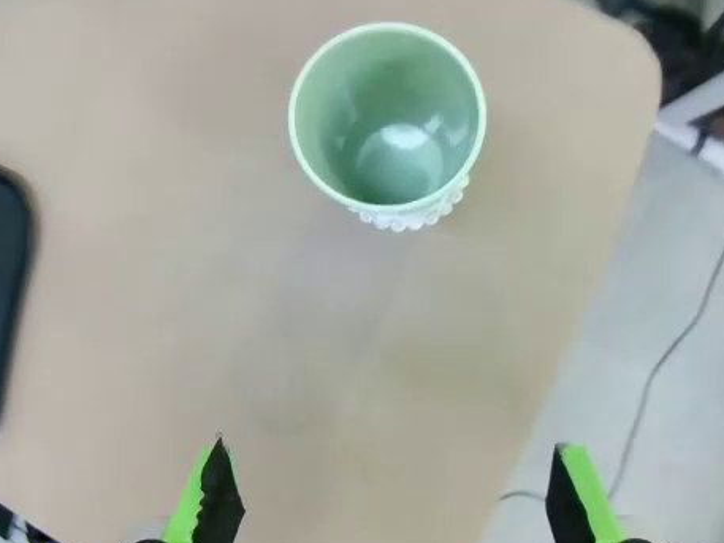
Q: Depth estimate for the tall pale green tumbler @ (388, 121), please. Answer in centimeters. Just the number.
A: 38.5
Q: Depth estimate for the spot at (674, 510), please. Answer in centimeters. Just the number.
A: 118.8
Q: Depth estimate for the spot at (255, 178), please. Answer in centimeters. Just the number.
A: 41.4
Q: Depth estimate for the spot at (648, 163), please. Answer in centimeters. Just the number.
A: 117.5
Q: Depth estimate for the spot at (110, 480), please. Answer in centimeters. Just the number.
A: 43.9
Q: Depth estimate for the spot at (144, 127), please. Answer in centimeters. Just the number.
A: 42.3
